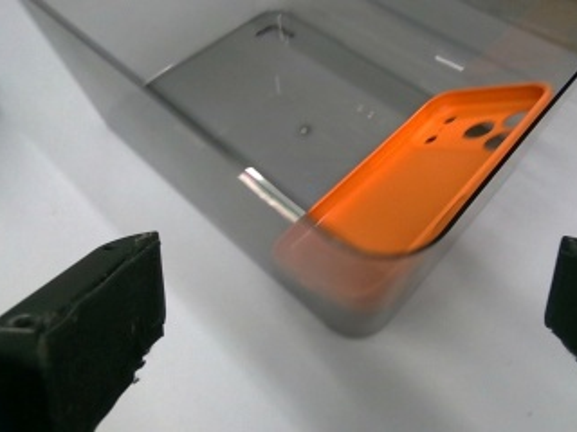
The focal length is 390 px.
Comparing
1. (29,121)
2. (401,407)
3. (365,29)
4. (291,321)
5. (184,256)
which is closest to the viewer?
(401,407)

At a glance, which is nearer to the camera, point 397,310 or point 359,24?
point 397,310

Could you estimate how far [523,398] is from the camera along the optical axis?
0.168 metres

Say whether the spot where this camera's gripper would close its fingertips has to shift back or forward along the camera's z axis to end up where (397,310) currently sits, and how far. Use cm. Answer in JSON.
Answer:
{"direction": "forward", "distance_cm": 7.8}

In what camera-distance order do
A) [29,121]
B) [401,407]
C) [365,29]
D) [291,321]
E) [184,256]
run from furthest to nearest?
[365,29]
[29,121]
[184,256]
[291,321]
[401,407]

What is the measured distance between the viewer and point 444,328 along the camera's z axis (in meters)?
0.185

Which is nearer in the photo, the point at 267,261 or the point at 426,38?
the point at 267,261

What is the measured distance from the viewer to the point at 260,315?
194 mm

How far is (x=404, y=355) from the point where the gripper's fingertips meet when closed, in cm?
9.9

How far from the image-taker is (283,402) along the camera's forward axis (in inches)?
6.87

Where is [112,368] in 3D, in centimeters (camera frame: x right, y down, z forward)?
(-3.1, 2.7, 7.2)

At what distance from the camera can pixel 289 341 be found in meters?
0.188

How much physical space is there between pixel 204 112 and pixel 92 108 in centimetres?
7.8

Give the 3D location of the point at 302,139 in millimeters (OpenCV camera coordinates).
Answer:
(9, -48, 247)

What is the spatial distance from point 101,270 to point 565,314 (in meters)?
0.094

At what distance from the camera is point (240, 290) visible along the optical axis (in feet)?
0.662

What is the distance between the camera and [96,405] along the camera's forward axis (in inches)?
2.66

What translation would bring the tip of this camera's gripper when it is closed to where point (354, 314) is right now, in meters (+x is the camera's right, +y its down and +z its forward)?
(0.014, 0.039, 0.067)

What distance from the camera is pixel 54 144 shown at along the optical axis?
10.24 inches

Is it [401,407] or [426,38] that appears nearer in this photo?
[401,407]

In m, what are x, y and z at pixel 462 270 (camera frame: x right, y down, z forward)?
(0.091, 0.029, 0.199)

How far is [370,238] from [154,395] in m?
0.125

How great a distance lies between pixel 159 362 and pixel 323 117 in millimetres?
171

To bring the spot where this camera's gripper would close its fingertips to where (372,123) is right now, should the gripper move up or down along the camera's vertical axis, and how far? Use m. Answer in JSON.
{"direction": "up", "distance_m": 0.067}

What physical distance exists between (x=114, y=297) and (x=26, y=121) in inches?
10.20

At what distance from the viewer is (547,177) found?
0.734 ft

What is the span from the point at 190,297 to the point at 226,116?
0.403 ft
